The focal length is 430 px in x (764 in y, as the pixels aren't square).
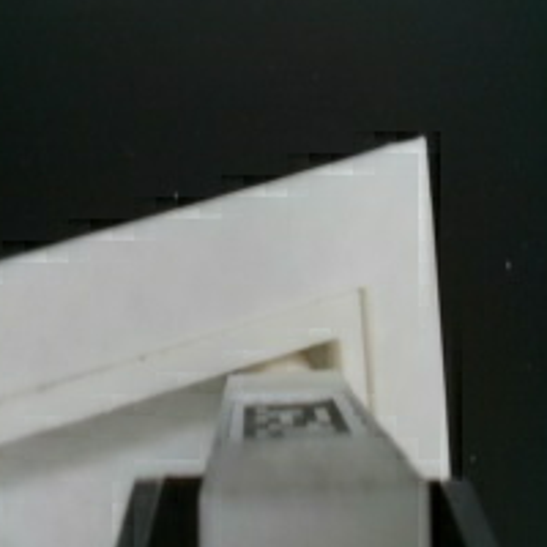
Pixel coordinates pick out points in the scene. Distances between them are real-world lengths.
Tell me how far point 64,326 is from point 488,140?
0.141m

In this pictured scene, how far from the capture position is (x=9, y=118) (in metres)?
0.139

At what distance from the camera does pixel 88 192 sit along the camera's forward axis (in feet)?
0.469

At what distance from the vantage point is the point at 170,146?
144 mm

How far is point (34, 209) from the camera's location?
142 millimetres

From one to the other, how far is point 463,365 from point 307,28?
8.8 cm

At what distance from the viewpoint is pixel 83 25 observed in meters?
0.140

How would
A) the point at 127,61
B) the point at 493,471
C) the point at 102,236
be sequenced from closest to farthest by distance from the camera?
the point at 102,236, the point at 127,61, the point at 493,471

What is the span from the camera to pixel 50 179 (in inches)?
5.57

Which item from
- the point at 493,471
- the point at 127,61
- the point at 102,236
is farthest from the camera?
the point at 493,471

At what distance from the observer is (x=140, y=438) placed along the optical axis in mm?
145

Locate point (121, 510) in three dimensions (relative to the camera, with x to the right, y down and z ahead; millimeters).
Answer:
(-51, 45, 146)

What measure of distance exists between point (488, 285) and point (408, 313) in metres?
0.051

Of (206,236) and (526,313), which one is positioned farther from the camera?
(526,313)

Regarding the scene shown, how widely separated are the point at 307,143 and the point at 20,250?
9.7cm

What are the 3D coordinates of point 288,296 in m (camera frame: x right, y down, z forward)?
(0.004, 0.004, 0.121)

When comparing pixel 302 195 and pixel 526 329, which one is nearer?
pixel 302 195

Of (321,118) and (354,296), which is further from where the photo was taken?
(321,118)

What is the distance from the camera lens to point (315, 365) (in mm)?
131

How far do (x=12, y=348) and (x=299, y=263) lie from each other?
7.8 centimetres

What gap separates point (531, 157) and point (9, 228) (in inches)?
7.07

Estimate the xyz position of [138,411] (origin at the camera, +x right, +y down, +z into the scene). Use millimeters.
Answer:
(-45, 26, 145)

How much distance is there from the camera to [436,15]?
149 mm
